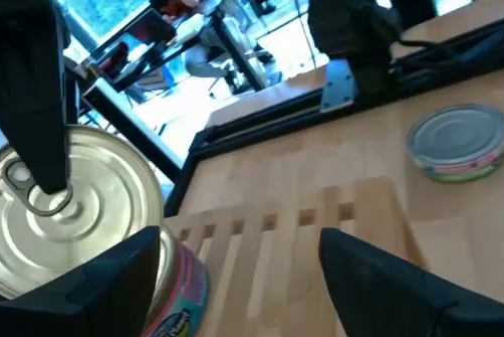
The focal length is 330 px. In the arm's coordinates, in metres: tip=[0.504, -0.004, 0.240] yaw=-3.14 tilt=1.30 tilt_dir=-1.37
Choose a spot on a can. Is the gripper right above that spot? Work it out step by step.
Can: at (458, 139)
Where the gripper would land: (333, 333)
Gap right in the image ≈ 0.146 m
Gap up in the image ≈ 0.213 m
Image right, in the arm's axes = (cos(yaw), sin(yaw)) = (cos(-3.14), sin(-3.14)) = (-1.000, -0.002)
Image up, in the arm's axes = (-sin(yaw), cos(yaw)) = (0.002, -1.000)
Move = gap right × image right + gap up × image up = 0.146 × (-1.000, -0.002) + 0.213 × (0.002, -1.000) = (-0.146, -0.213) m
Goal = tip + move = (0.504, -0.004) + (-0.146, -0.213) = (0.358, -0.217) m
Distance to move = √((-0.146)² + (-0.213)²) = 0.258 m
Lined up (within 0.02 m)? 0.258 ≥ 0.02, so no
